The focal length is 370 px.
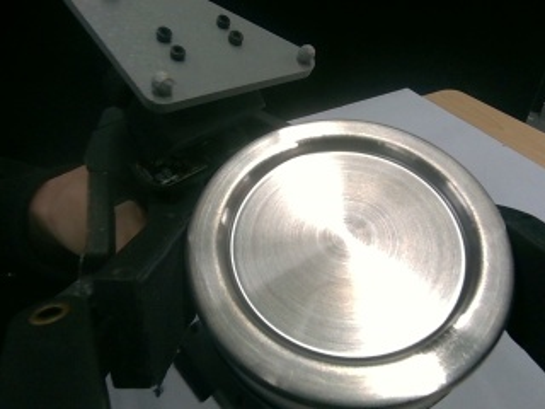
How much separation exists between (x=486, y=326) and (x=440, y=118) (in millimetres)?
497

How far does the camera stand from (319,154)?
87mm

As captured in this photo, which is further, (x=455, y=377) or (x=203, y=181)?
(x=203, y=181)

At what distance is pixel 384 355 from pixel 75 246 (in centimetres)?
18.8

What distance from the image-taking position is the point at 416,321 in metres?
0.068

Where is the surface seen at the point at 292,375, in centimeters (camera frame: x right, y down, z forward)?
(0.3, 2.9, 6.3)

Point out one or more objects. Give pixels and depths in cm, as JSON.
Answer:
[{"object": "round brushed-steel lid", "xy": [346, 247], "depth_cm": 7.7}]

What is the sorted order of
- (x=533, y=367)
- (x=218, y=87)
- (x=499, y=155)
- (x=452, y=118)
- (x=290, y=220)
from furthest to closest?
(x=452, y=118) > (x=499, y=155) > (x=533, y=367) > (x=218, y=87) > (x=290, y=220)

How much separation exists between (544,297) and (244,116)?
106mm

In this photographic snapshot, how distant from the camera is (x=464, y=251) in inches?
2.93

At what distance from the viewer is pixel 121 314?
0.066 m

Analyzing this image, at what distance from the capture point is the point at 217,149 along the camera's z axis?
0.505 feet

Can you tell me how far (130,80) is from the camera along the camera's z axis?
0.102 meters

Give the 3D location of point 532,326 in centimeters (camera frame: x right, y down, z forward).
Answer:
(5.5, 2.6, 7.3)

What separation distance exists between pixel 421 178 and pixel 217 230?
4.8 cm

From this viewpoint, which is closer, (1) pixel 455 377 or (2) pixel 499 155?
(1) pixel 455 377

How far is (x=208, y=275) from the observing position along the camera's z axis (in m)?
0.074

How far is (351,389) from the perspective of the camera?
0.198ft
